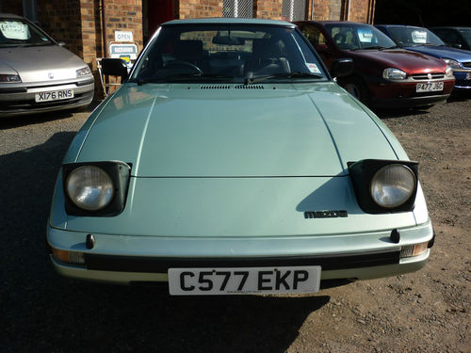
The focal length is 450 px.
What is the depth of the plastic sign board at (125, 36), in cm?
827.3
